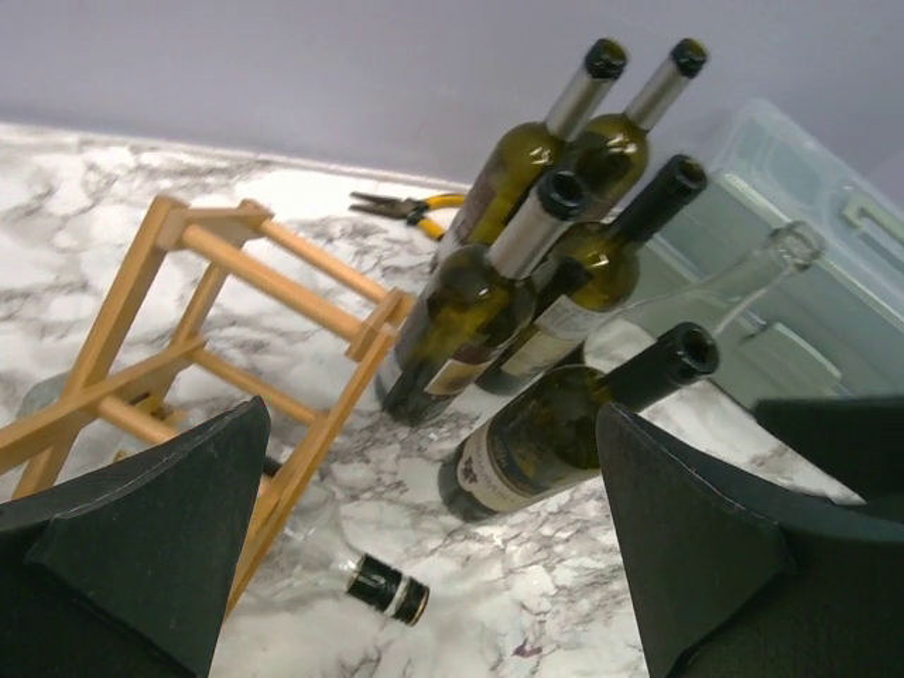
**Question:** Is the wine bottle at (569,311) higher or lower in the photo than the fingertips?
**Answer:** higher

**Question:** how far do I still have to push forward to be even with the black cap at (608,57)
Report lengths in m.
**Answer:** 0.306 m

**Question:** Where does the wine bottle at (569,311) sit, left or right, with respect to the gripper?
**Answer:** right

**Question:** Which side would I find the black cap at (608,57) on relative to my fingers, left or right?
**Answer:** right

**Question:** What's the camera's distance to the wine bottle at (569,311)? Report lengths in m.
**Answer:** 0.425 m

